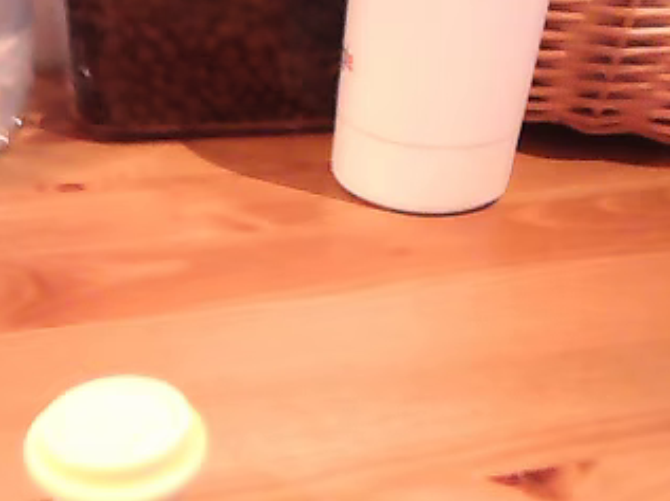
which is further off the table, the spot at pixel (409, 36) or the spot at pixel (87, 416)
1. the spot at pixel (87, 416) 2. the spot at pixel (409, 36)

2

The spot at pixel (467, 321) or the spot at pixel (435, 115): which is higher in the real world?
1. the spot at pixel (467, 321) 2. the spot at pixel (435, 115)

2

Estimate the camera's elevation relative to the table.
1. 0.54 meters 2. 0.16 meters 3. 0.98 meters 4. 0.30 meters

2

